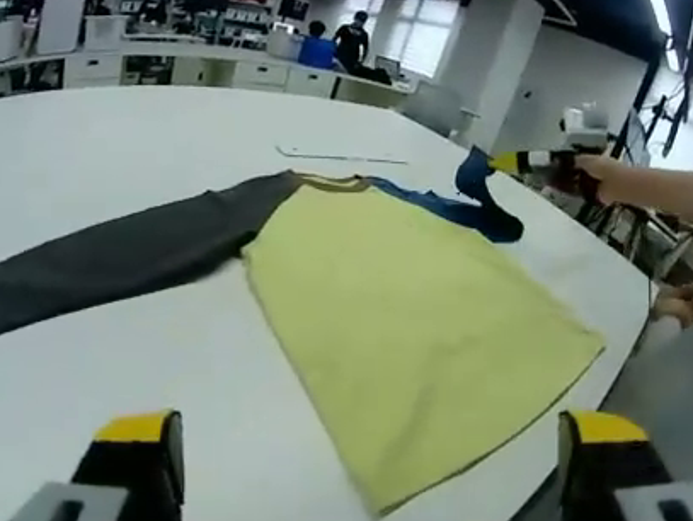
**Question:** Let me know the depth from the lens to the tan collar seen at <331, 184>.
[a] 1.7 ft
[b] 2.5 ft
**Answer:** a

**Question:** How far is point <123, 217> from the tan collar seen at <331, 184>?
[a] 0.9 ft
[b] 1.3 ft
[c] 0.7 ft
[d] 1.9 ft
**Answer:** a

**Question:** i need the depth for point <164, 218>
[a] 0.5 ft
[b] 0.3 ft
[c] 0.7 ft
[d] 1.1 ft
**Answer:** d

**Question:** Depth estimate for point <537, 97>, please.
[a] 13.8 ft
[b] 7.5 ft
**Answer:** a

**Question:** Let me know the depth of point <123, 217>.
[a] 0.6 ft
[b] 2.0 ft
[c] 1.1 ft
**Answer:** c

